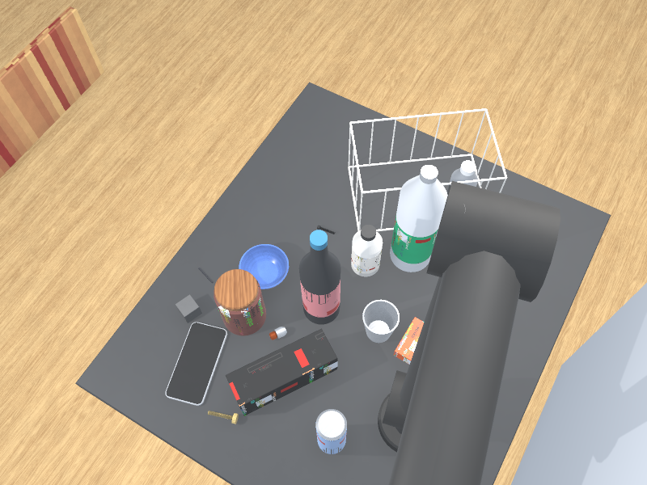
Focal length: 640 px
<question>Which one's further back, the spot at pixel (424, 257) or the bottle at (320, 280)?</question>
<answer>The spot at pixel (424, 257).</answer>
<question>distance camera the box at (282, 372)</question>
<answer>Around 119.1 cm.</answer>
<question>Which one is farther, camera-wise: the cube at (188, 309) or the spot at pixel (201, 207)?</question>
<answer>The spot at pixel (201, 207).</answer>
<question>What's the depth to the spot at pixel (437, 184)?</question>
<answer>Around 113.7 cm.</answer>
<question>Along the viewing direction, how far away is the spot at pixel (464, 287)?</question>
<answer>Around 56.7 cm.</answer>
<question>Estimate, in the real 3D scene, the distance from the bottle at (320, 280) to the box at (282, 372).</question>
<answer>Around 19.4 cm.</answer>
